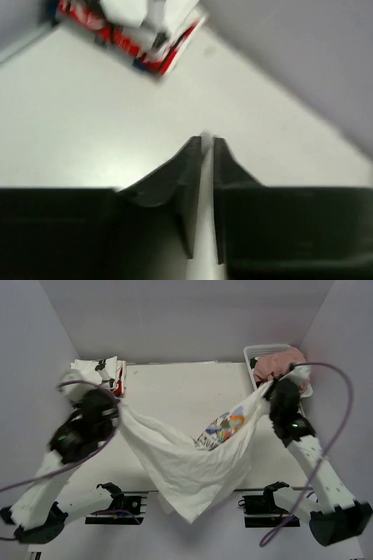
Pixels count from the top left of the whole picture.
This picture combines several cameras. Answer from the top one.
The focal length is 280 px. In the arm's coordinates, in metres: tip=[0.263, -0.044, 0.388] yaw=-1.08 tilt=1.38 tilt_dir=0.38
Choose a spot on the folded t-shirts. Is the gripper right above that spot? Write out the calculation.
Folded t-shirts: pixel (127, 15)
Going straight down, the gripper lands at: (100, 216)
Gap right in the image ≈ -0.029 m (measured in the arm's xy plane; from this camera angle, the point appears right of the landing spot)
Gap up in the image ≈ 0.331 m
Image right, in the arm's axes = (cos(yaw), sin(yaw)) = (cos(-1.08), sin(-1.08)) = (0.471, -0.882)
Image up, in the arm's axes = (-sin(yaw), cos(yaw)) = (0.882, 0.471)
Move = gap right * image right + gap up * image up = -0.029 * (0.471, -0.882) + 0.331 * (0.882, 0.471) = (0.278, 0.181) m
Goal = tip + move = (0.263, -0.044) + (0.278, 0.181) = (0.541, 0.137) m
Distance to move = sqrt(0.278^2 + 0.181^2) = 0.332 m
Lined up (within 0.02 m)? 0.332 >= 0.02, so no
